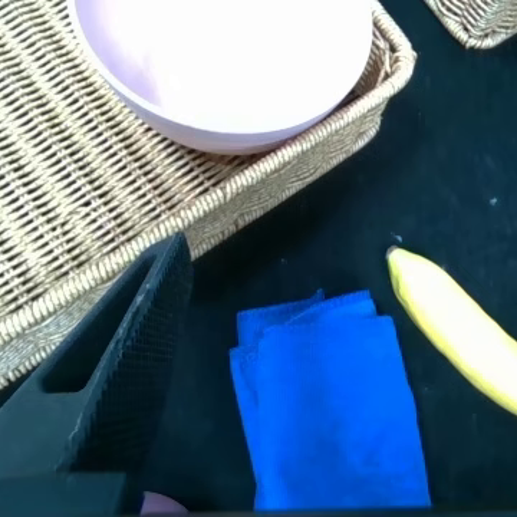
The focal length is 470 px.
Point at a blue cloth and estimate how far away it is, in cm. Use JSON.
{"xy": [325, 397], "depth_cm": 23.3}
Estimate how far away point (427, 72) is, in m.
0.34
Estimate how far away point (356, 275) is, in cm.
29.1
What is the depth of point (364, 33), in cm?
24.5
